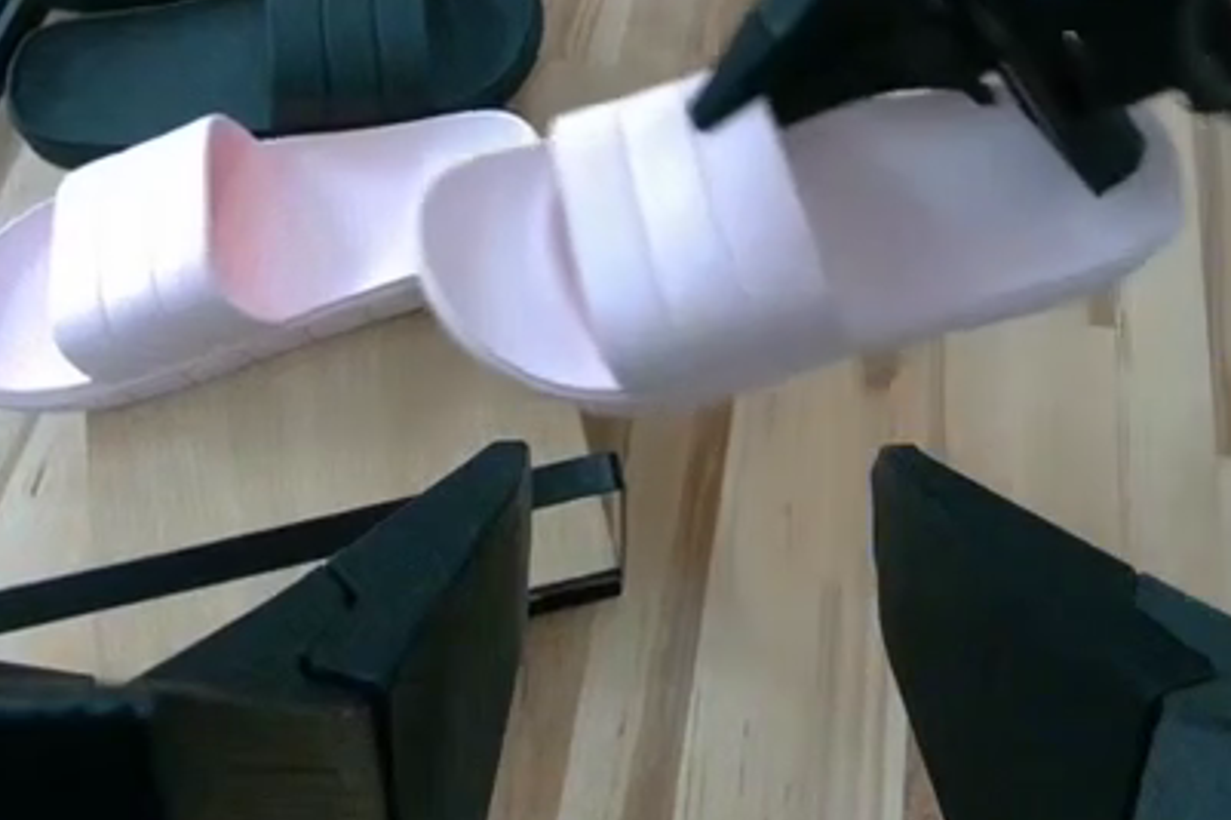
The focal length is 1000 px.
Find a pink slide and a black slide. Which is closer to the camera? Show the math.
Pink slide: at (213, 250), depth ≈ 38.4 cm
Black slide: at (379, 38), depth ≈ 42.7 cm
Compare the depths: 38.4 < 42.7
Answer: pink slide
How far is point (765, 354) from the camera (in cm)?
28.1
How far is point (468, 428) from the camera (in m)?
0.432
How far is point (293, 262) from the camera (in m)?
0.404
